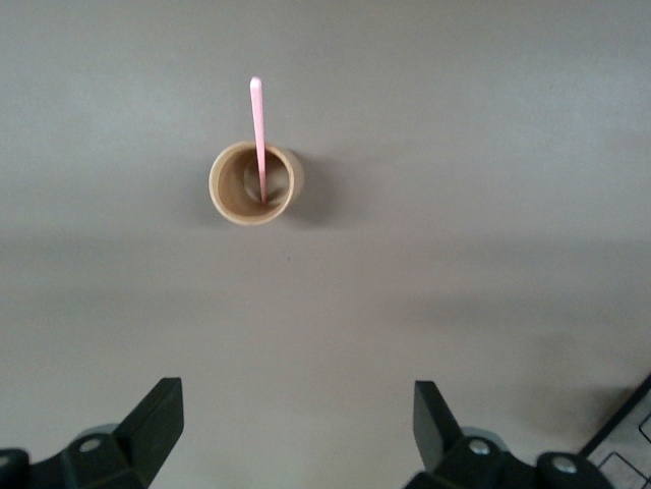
Counting only the direction the gripper points, the cup is ahead of the jaw tips by 300 millimeters.
Aligning the fingers with the cup, as seen in the wrist camera, takes a vertical move of 100 millimeters up.
Taken left-right from the claw, the cup is located 93 millimeters left.
